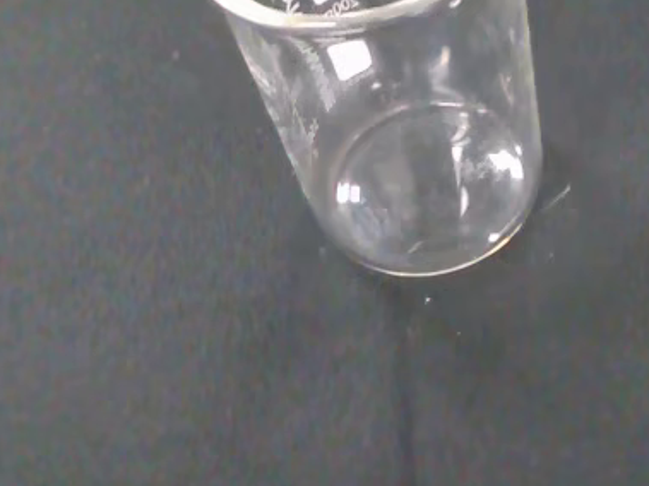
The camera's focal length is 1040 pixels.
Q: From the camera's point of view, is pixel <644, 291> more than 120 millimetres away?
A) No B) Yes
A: B)
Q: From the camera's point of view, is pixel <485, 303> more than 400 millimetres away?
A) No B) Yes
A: A)
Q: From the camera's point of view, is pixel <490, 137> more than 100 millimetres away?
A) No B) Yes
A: B)
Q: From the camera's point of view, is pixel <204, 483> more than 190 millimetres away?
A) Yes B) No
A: A)
